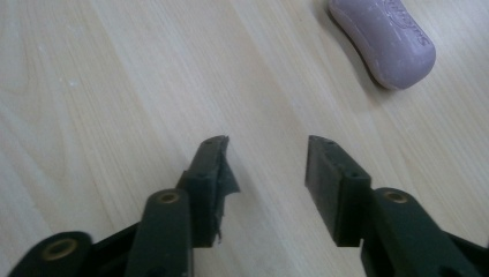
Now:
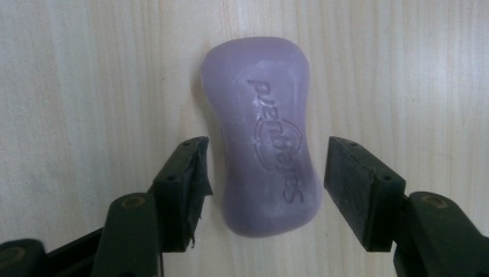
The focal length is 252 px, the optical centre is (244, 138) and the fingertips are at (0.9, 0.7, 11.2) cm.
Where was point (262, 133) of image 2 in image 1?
[389, 9]
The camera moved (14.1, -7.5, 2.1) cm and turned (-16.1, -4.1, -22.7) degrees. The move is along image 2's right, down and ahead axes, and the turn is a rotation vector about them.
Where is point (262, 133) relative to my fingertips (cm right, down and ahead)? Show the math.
Match in image 1: (389, 9)
Lens distortion: small
Without the rotation = (389, 9) rotated by (16.1, 4.1, 22.7) degrees = (508, -13)
Shift in x = 508 − 262 = 246 px
Pixels from centre = 508 − 244 = 264 px
Depth = (focal length × move right − pixels from centre × move ahead) ÷ shift = (252 × 14.1 − 264 × 2.1) ÷ 246 = (3553.2 − 554.4) ÷ 246 = 2998.8 ÷ 246 = 12.2 cm
Right of the camera = (x − centre x) × depth ÷ focal length = (262 − 244) × 12.2 ÷ 252 = 0.9 cm
Down from the camera = (y − centre y) × depth ÷ focal length = (133 − 138) × 12.2 ÷ 252 = -0.2 cm
From the fingertips = (right, down, depth) − fingertips = (0.9, -0.2, 12.2) − (0.9, 0.7, 11.2) = (0.0, -0.9, 1.0) cm
Between the fingers? maybe
